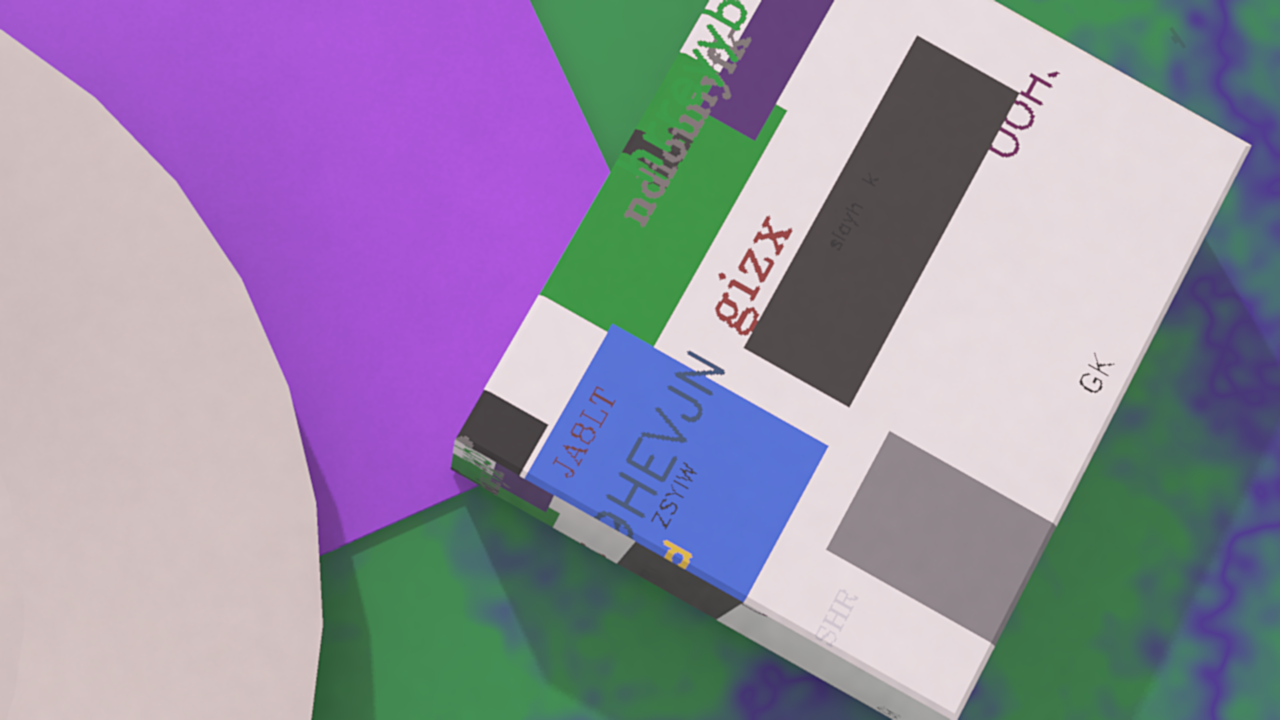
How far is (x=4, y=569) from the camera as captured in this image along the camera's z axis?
32.5 centimetres

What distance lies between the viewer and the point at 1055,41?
328 mm

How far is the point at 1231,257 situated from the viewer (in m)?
0.357

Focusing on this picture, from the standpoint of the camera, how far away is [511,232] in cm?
34.5

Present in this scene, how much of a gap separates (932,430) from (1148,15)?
87mm

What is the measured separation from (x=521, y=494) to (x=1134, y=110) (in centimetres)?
9.9

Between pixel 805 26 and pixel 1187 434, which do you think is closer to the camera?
pixel 805 26

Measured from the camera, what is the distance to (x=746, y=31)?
324 mm

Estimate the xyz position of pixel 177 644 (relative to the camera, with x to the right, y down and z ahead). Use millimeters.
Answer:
(-62, 38, 318)

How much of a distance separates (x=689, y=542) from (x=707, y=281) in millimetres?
35

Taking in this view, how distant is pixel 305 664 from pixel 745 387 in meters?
0.069

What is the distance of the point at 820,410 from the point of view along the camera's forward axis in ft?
1.034

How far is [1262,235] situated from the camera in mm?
358

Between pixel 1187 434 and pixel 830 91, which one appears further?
pixel 1187 434

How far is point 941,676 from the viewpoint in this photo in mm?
310

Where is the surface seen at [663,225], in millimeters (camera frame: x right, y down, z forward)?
(3, -18, 318)

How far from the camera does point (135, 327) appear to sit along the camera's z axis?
1.065 ft

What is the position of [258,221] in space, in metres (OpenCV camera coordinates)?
(-0.055, -0.020, 0.342)

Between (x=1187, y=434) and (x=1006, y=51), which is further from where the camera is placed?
(x=1187, y=434)

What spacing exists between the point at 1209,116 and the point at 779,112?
7.8 cm
